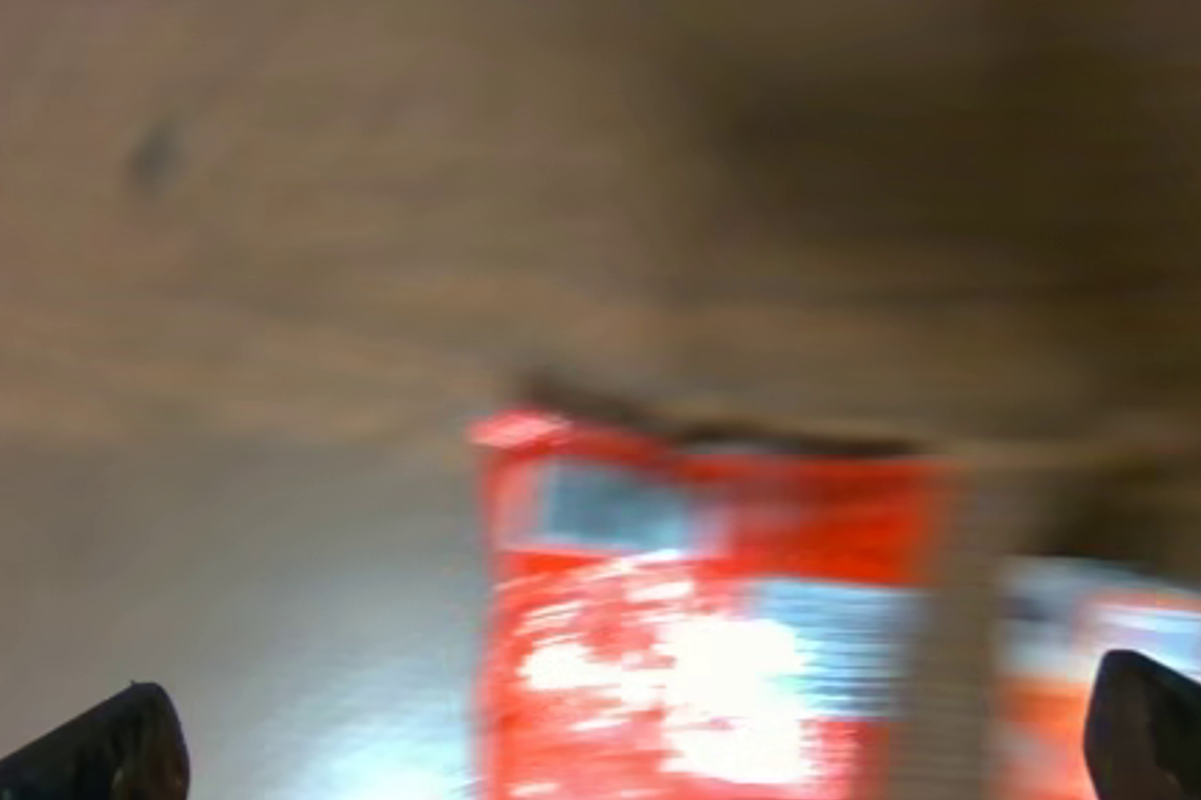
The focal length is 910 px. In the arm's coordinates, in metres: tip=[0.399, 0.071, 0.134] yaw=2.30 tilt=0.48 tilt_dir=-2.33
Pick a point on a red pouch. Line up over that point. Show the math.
Red pouch: at (711, 606)
Where the gripper would land: (636, 593)
Offset right in the image ~ 0.017 m
Offset up in the image ~ -0.002 m
Image right, in the arm's axes = (cos(yaw), sin(yaw)) = (cos(2.30), sin(2.30)) = (-0.666, 0.746)
Image up, in the arm's axes = (-sin(yaw), cos(yaw)) = (-0.746, -0.666)
Move = offset right * image right + offset up * image up = 0.017 * (-0.666, 0.746) + (-0.002) * (-0.746, -0.666) = (-0.010, 0.014) m
Target = tip + move = (0.399, 0.071) + (-0.010, 0.014) = (0.389, 0.085) m
Length of the move = sqrt((-0.010)**2 + 0.014**2) = 0.017 m
Lined up already (within 0.02 m)? 0.017 < 0.02, so yes
